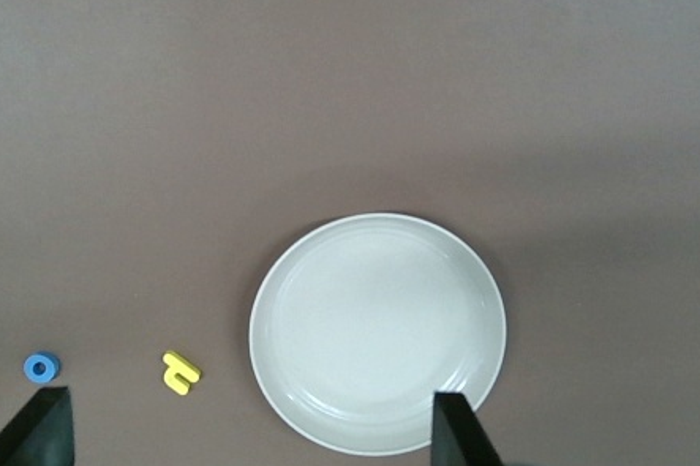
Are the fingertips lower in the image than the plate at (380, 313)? yep
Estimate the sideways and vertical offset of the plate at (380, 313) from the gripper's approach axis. 0.079 m to the right, 0.082 m down
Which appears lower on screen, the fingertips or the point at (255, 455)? the point at (255, 455)
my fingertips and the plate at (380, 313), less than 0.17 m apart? nope
